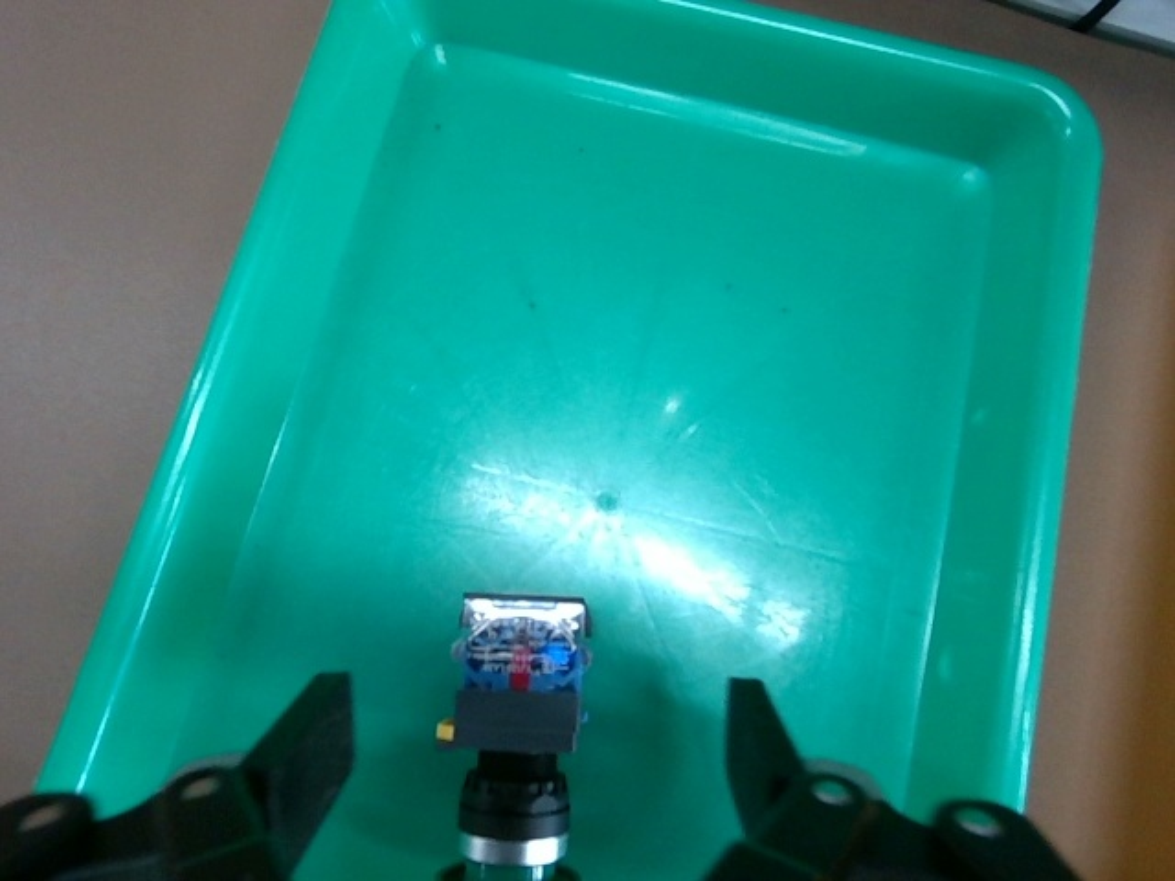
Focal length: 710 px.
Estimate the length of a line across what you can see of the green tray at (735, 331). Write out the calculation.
True span ≈ 25.3 cm
Opposite edges: (186, 401), (1059, 504)
Span in the image = √((1059 - 186)² + (504 - 401)²) = 879 px
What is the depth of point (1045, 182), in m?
0.227
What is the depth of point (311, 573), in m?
0.218
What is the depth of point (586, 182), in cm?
24.7
